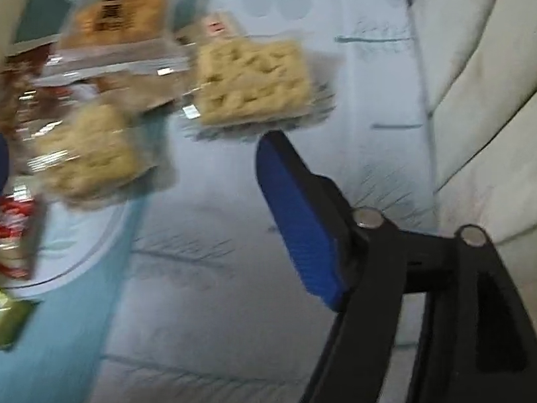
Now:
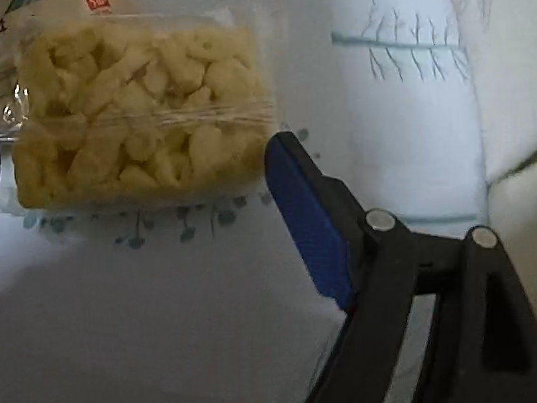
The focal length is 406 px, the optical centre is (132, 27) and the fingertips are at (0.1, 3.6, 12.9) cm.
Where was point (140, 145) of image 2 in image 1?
[252, 93]
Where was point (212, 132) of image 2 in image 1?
[283, 87]
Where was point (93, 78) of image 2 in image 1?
[230, 64]
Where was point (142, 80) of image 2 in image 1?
[250, 65]
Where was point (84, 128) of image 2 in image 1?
[228, 85]
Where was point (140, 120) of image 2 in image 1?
[251, 83]
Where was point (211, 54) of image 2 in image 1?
[280, 52]
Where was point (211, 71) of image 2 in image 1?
[281, 60]
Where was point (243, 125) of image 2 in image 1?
[297, 84]
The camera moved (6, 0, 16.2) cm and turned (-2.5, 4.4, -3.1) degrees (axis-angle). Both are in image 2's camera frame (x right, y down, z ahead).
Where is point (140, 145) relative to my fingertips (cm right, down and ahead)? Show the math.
In image 1: (252, 93)
Lens distortion: too large to triangulate
Depth by eye ≈ 11.7 cm
Right of the camera = (x - centre x) * depth / focal length = (140 - 132) * 11.7 / 406 = 0.2 cm
Down from the camera = (y - centre y) * depth / focal length = (145 - 27) * 11.7 / 406 = 3.4 cm
Offset = (right, down, depth) - fingertips = (0.2, 3.4, 11.7) - (0.1, 3.6, 12.9) = (0.1, -0.2, -1.2) cm
Is that point where the fingertips would close? yes
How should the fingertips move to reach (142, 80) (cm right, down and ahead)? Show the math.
In image 1: (250, 65)
Lens distortion: too large to triangulate
Depth by eye ≈ 12.3 cm
Right of the camera = (x - centre x) * depth / focal length = (142 - 132) * 12.3 / 406 = 0.3 cm
Down from the camera = (y - centre y) * depth / focal length = (80 - 27) * 12.3 / 406 = 1.6 cm
Offset = (right, down, depth) - fingertips = (0.3, 1.6, 12.3) - (0.1, 3.6, 12.9) = (0.2, -2.0, -0.6) cm
Is that point where the fingertips would close? no
